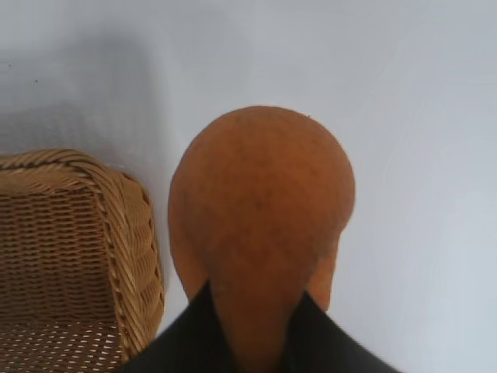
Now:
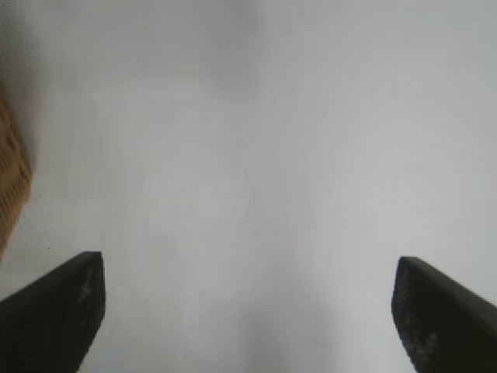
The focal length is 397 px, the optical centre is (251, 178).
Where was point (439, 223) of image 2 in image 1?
out of view
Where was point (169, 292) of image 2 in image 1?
out of view
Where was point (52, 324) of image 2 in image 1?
on the gripper
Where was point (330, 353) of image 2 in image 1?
out of view
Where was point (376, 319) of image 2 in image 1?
out of view
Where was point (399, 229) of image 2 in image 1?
out of view
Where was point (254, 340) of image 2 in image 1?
out of view
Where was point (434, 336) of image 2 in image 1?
on the gripper
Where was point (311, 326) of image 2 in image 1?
out of view
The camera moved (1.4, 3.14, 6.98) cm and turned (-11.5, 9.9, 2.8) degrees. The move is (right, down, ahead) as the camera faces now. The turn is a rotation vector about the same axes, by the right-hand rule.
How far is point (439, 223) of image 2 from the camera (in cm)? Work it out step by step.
Same point in image 1: out of view, so can't triangulate
Depth ~ 26.6 cm
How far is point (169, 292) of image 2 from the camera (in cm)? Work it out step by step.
Same point in image 1: out of view, so can't triangulate
Depth ~ 29.2 cm
